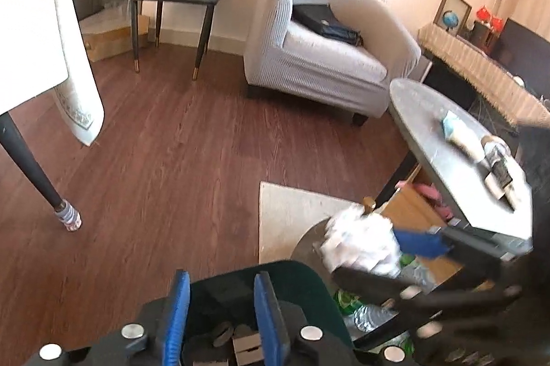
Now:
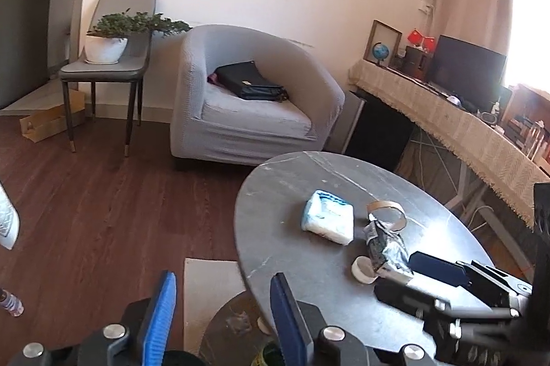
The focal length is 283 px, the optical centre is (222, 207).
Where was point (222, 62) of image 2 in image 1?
[299, 0]
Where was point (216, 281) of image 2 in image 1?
[291, 208]
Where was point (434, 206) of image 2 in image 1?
[514, 163]
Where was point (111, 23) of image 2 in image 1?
out of view
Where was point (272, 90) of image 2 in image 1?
[349, 34]
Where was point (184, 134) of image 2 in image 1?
[263, 61]
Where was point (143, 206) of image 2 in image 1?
[215, 127]
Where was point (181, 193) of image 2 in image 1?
[253, 120]
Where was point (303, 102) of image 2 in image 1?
[378, 50]
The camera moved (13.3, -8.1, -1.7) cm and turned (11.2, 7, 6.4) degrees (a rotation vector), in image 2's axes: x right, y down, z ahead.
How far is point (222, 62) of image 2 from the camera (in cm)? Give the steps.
In image 1: (299, 0)
Lens distortion: too large to triangulate
Depth ≈ 134.2 cm
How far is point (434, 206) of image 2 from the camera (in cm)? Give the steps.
In image 1: (514, 163)
Lens distortion: too large to triangulate
Depth ≈ 43.7 cm
